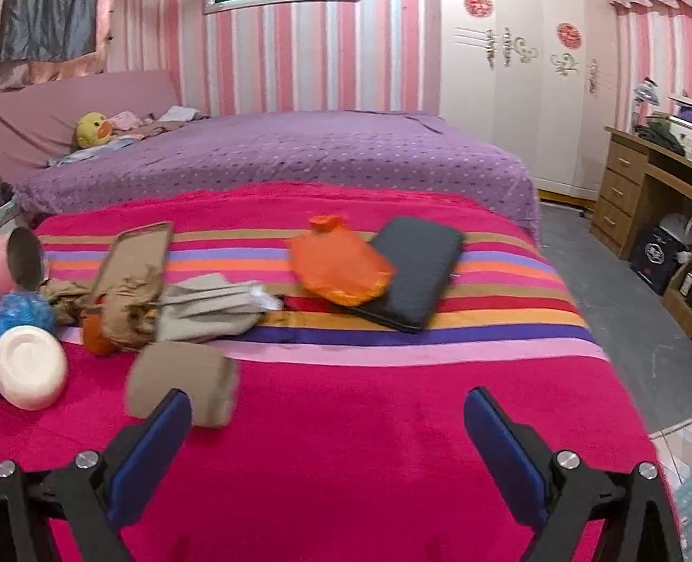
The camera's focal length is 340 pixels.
Tell me how far into the scene the dark flat case at (415, 272) sits, measured from the camera.
A: 19 inches
B: 10 inches
Answer: B
I'd like to know the distance between the cardboard tube at (184, 378) and the dark flat case at (415, 272).
A: 24 inches
B: 13 inches
C: 44 inches
D: 7 inches
Answer: D
Work out how far the cardboard tube at (184, 378) is from the camera's viewpoint.
A: 3 inches
B: 6 inches
Answer: B
Need depth of the orange bag at (339, 261) from the camera.
A: 3 inches
B: 21 inches
C: 10 inches
D: 5 inches
Answer: C
Would you say the point at (286, 149) sits under 90 inches away from the camera?
A: Yes
B: No
Answer: A
Say which is nearer to the lens: the point at (567, 240) or the point at (369, 50).
A: the point at (567, 240)
B: the point at (369, 50)
Answer: A
distance from camera to the point at (162, 187)?
A: 37 inches
B: 18 inches
C: 155 inches
D: 75 inches
Answer: A
